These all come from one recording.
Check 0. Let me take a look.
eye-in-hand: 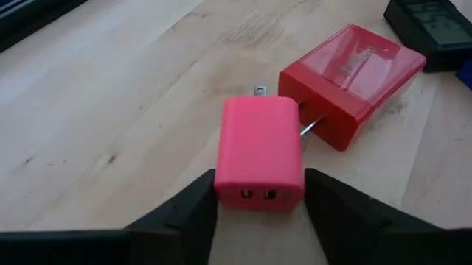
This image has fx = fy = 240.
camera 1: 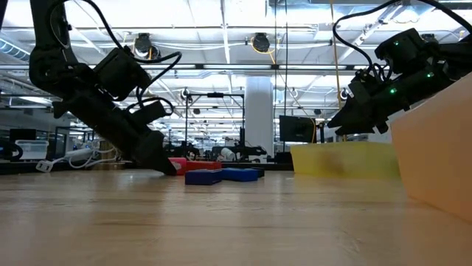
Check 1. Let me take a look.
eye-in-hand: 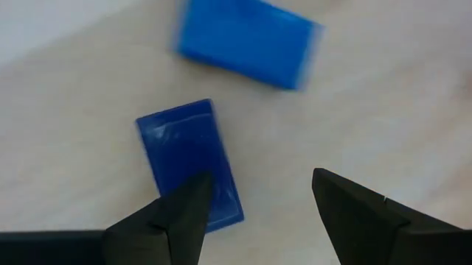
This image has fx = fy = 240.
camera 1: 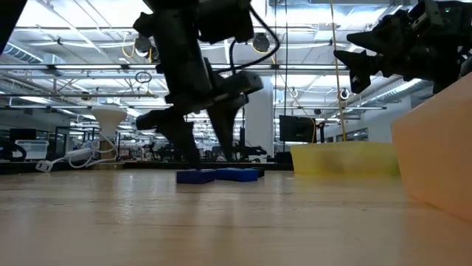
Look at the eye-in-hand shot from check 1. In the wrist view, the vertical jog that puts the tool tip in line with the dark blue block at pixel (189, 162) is 0.8 cm up.
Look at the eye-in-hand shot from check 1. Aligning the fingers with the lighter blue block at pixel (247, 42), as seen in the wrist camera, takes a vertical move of 5.8 cm up.
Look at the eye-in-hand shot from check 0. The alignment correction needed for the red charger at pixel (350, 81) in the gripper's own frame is 4.2 cm to the right and 4.1 cm up.
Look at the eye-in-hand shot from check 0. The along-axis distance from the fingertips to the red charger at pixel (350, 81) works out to 1.7 cm.
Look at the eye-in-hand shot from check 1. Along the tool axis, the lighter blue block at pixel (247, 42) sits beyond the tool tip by 1.6 cm.
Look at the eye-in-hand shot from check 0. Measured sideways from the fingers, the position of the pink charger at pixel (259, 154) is 0.2 cm to the left.
